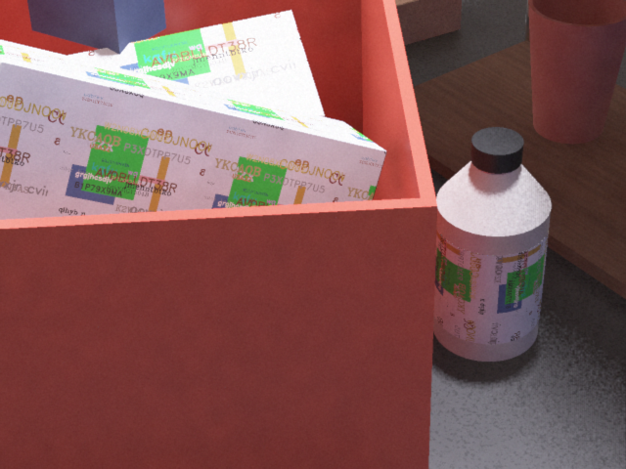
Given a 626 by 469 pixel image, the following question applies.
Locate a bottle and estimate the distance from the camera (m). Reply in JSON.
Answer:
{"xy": [490, 252], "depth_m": 0.680}

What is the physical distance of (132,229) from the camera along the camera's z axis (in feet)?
1.628

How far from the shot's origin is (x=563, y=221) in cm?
82.8

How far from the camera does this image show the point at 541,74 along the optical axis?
882 millimetres

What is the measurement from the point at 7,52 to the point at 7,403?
0.168m

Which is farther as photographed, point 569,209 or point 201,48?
point 569,209

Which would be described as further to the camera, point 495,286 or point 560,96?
point 560,96

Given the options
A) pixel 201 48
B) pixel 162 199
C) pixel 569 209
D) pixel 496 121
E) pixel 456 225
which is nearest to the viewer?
pixel 162 199

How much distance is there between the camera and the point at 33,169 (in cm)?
54.1

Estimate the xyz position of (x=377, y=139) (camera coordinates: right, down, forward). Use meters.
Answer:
(0.042, -0.063, 0.767)

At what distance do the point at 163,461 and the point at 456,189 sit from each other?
9.35 inches

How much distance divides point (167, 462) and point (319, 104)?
0.256m

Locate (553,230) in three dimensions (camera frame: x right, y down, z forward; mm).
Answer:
(170, -3, 821)

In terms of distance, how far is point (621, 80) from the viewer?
1.004 metres

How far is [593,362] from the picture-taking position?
28.67 inches

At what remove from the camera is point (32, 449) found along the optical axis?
0.577m

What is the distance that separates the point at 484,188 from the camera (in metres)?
0.674

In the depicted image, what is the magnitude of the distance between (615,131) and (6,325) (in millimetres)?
561
